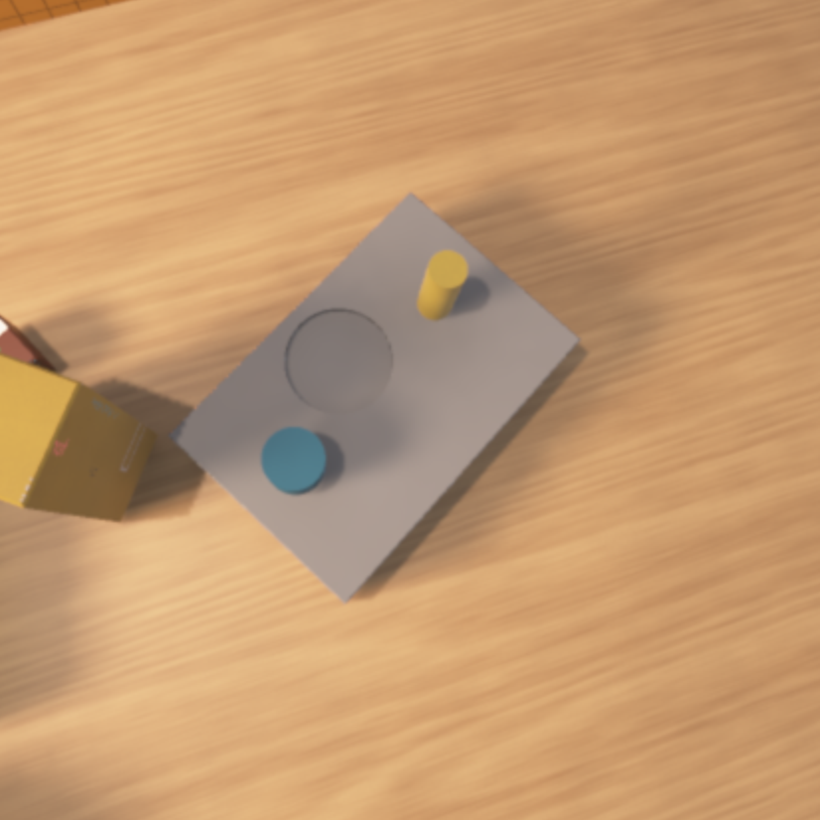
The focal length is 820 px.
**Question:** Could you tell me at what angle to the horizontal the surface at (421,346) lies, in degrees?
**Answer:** 0

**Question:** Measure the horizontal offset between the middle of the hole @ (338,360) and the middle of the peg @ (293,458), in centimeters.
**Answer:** 3.8

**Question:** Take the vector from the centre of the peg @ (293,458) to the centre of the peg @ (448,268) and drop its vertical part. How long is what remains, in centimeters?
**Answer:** 7.3

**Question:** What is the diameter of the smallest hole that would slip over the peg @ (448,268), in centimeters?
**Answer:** 1.2

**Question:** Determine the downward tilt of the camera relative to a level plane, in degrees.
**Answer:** 79

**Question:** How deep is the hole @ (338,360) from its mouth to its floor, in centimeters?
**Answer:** 0.3

